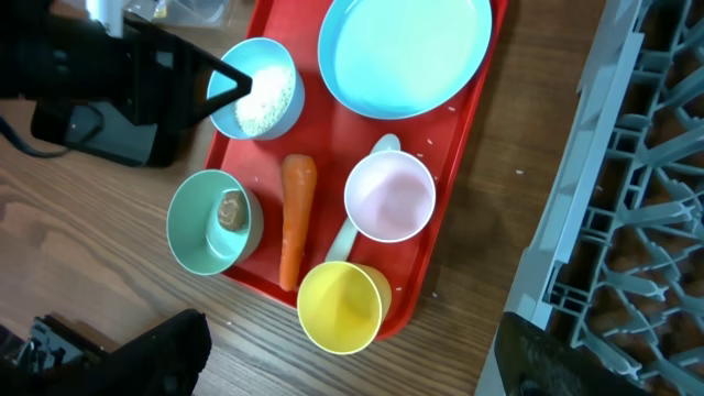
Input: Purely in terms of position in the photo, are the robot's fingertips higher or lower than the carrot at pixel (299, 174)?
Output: lower
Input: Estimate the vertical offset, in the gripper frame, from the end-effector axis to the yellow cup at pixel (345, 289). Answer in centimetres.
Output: down by 16.6
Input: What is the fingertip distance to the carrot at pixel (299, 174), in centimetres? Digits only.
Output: 29.2
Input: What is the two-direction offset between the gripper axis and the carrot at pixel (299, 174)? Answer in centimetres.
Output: left by 5.3, down by 6.3
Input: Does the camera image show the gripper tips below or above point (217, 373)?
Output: above
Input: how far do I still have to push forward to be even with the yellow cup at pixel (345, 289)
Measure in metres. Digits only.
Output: 0.221
